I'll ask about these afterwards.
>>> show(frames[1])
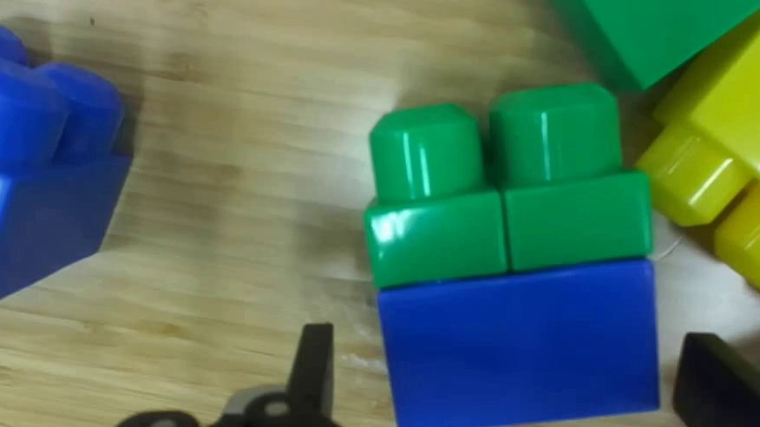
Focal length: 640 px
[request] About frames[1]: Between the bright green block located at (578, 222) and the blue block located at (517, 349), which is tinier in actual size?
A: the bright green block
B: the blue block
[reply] A
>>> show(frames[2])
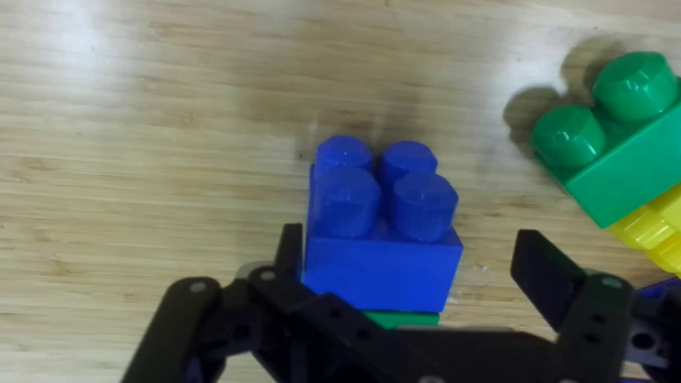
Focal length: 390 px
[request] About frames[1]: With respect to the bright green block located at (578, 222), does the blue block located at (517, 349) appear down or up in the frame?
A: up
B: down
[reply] B
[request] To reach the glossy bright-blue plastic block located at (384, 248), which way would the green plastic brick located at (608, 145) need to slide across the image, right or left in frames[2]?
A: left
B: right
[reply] A
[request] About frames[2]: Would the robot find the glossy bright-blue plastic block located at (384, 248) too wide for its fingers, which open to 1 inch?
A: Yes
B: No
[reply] A
